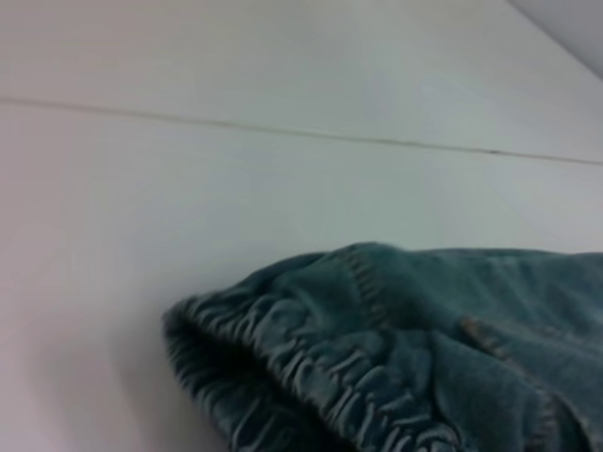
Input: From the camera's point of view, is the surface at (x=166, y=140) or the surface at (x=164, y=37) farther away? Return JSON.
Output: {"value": "surface at (x=164, y=37)"}
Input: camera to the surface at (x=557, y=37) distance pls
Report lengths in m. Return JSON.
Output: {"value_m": 1.002}
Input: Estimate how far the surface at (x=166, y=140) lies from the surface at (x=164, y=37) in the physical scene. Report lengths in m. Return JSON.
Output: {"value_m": 0.134}
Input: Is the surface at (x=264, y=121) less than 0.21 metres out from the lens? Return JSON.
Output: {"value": false}
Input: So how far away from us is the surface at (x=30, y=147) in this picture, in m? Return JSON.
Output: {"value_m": 0.300}
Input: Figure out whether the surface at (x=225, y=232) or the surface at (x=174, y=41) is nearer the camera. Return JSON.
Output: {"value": "surface at (x=225, y=232)"}
